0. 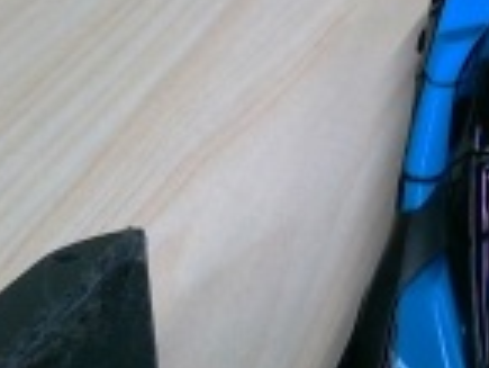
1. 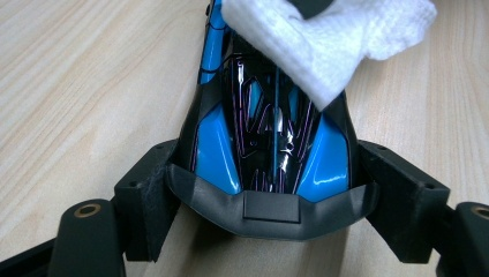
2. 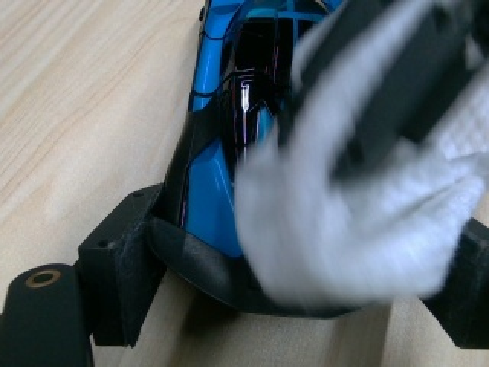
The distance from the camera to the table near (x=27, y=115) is 13.0 centimetres.
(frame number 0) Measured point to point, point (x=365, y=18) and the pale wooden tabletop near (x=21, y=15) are 9.8 centimetres apart.
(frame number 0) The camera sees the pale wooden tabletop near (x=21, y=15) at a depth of 22.7 centimetres.
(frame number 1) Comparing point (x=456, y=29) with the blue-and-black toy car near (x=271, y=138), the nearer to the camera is the blue-and-black toy car near (x=271, y=138).
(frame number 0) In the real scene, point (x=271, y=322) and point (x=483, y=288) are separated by 5.3 centimetres, point to point.
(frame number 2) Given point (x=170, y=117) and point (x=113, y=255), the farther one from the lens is point (x=170, y=117).
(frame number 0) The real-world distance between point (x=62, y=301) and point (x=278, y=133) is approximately 11.4 centimetres.
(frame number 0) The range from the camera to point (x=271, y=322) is 15.7 centimetres.
